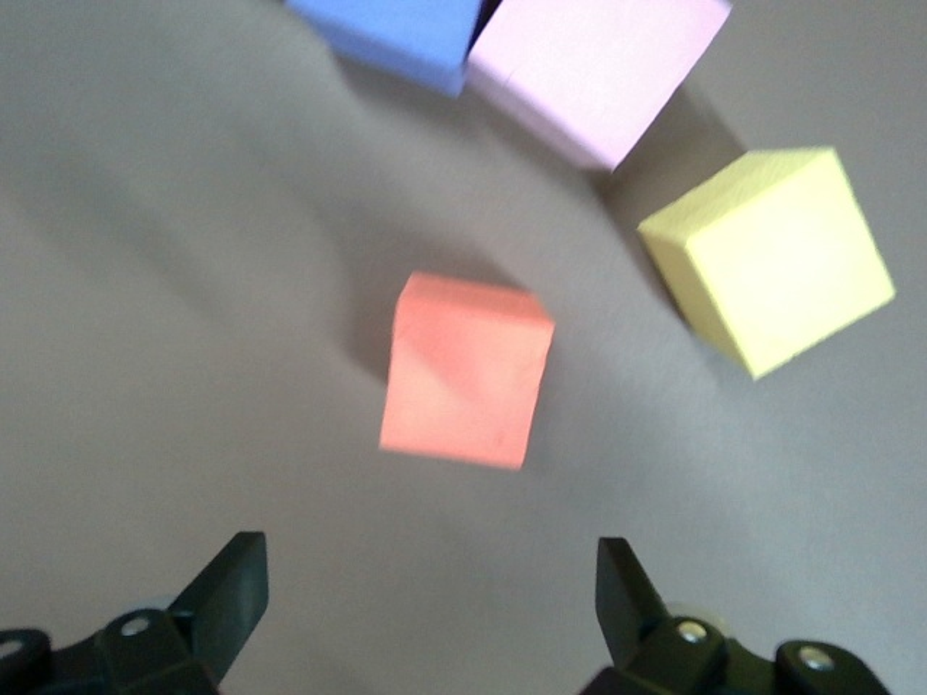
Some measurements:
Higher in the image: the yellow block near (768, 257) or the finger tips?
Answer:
The yellow block near (768, 257).
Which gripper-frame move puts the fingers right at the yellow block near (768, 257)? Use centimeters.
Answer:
12.2 cm right, 9.4 cm up, 5.1 cm forward.
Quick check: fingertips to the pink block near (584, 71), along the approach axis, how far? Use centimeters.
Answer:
3.6 cm.
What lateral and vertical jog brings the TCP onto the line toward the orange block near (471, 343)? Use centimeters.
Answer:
1.2 cm right, 6.1 cm up.
